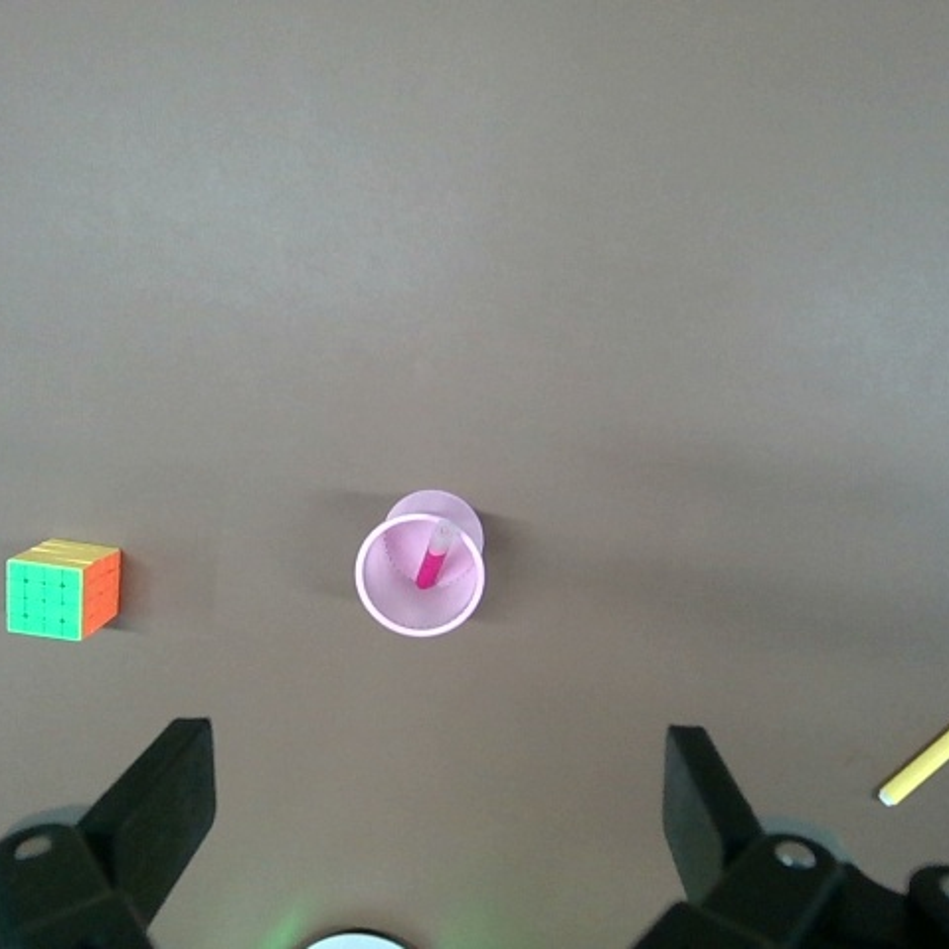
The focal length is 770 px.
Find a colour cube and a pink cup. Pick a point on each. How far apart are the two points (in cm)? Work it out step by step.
Colour cube: pixel (62, 584), depth ≈ 58.3 cm
Pink cup: pixel (392, 552), depth ≈ 62.4 cm
Difference across the image ≈ 25.0 cm
Depth difference = 62.4 - 58.3 = 4.1 cm
Total distance = √(difference across the image² + depth difference²) = √(25.0² + 4.1²) = 25.3 cm
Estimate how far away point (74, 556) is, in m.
0.61
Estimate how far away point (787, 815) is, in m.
0.66
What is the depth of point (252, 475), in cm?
62.1
